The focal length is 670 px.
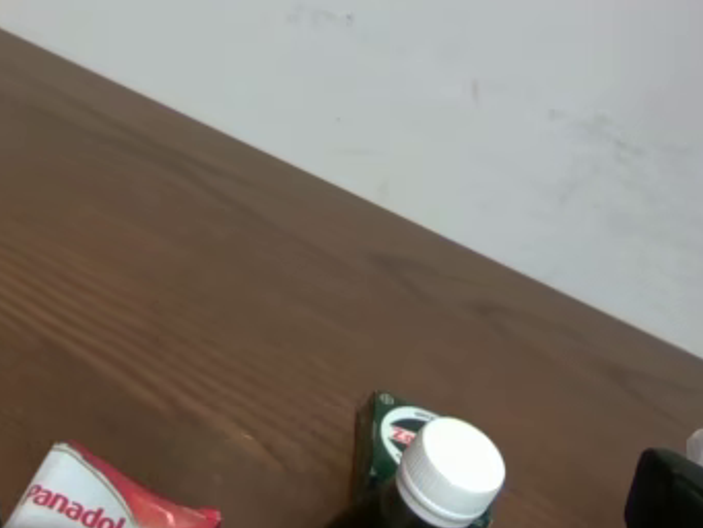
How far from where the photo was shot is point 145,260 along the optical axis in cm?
42.1

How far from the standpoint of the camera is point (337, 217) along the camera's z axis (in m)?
0.58

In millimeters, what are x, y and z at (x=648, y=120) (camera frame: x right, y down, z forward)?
(234, -114, 549)

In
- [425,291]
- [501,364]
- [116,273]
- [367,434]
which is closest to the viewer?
[367,434]

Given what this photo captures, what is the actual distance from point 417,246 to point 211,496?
1.118 ft

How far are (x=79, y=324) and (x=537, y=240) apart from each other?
0.41 m

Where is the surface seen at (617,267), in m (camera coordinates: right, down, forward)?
(0.231, 0.002, 0.606)

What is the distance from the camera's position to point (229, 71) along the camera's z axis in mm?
604

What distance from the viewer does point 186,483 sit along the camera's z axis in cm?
29.6

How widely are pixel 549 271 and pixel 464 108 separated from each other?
0.17 meters

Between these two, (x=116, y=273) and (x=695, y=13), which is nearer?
(x=116, y=273)

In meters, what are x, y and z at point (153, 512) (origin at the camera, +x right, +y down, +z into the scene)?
(-0.072, 0.090, 0.238)

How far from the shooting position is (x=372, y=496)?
23.2cm

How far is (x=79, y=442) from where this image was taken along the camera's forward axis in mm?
290

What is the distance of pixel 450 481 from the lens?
0.672 feet

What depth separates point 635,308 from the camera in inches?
24.35

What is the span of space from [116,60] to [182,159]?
0.498ft

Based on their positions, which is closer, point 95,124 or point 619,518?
point 619,518

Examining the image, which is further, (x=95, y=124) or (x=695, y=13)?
(x=95, y=124)

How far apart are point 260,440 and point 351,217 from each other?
0.29 metres

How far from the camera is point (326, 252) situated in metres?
0.52

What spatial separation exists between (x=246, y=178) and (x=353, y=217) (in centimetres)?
10.0

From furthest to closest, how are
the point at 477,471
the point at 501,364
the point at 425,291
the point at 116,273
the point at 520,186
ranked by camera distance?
1. the point at 520,186
2. the point at 425,291
3. the point at 501,364
4. the point at 116,273
5. the point at 477,471
